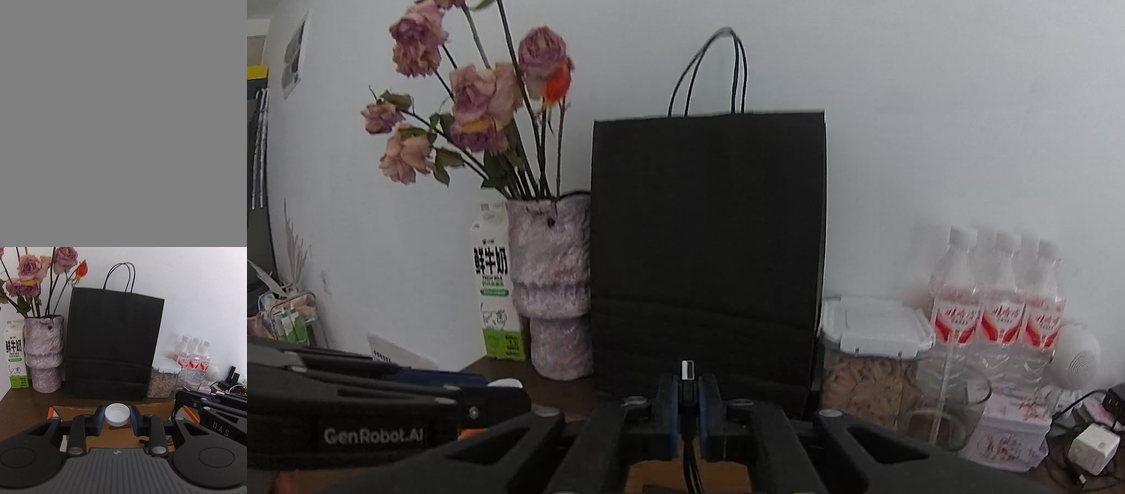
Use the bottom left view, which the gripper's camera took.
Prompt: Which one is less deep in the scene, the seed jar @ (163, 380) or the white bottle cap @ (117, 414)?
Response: The white bottle cap.

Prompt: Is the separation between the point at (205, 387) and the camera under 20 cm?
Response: No.

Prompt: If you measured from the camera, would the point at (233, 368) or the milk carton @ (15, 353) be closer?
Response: The milk carton @ (15, 353).

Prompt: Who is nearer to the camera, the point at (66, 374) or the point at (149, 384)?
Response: The point at (66, 374).

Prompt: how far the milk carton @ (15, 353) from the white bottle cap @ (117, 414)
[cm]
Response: 41.9 cm.

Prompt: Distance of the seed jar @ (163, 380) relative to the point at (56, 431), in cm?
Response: 43.0 cm.

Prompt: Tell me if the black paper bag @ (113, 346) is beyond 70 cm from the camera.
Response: No.

